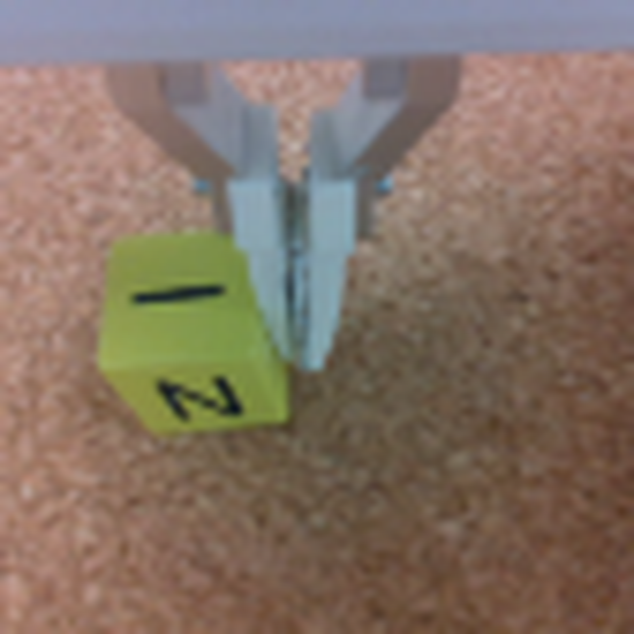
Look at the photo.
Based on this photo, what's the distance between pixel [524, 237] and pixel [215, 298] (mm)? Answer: 94
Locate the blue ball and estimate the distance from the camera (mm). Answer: no blue ball in this image
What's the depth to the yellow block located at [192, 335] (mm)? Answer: 240
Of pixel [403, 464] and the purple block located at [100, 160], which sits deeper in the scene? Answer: no purple block visible
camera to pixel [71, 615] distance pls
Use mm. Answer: 174
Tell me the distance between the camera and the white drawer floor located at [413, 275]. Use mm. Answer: not found
